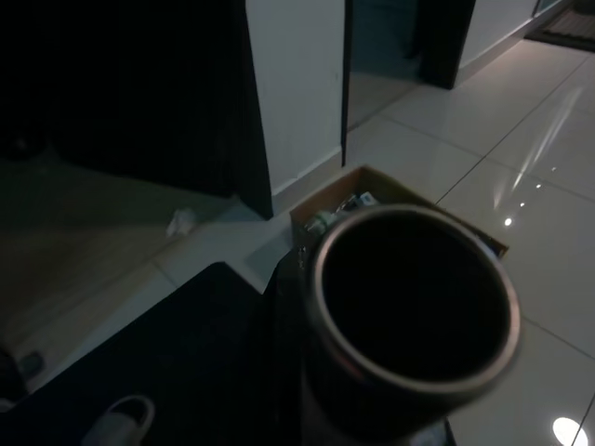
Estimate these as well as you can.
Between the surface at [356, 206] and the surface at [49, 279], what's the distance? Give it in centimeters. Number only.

73.4

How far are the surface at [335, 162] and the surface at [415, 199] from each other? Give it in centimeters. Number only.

30.1

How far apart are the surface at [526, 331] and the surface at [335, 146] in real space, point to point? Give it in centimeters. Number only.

62.0

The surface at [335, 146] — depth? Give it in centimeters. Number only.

100.7

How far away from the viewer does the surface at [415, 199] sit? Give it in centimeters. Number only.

80.4

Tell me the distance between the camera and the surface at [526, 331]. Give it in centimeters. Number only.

76.9

